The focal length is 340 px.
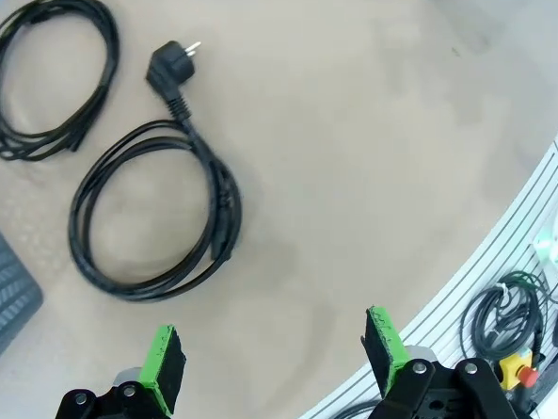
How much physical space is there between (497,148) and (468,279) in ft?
0.911

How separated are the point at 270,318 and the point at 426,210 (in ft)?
0.640

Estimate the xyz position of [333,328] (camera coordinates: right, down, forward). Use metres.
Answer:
(0.057, 0.122, 0.335)

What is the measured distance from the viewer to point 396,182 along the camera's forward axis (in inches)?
12.80

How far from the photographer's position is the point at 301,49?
0.295m

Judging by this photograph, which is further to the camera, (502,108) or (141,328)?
(502,108)

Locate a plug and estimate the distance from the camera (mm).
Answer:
[227,204], 284 mm

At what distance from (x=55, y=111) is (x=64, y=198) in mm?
84

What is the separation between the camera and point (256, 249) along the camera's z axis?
0.311 meters

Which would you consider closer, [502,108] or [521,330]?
[502,108]

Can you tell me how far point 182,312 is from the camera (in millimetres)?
307

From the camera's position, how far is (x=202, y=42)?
281 mm

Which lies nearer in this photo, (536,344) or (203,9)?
(203,9)

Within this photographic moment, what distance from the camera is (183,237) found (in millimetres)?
299

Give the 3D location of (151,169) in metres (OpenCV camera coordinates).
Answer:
(-0.114, -0.036, 0.288)

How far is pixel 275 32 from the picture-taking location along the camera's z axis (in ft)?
0.948

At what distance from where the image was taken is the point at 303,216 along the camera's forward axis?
314 mm

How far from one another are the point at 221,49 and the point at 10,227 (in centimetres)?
27.4
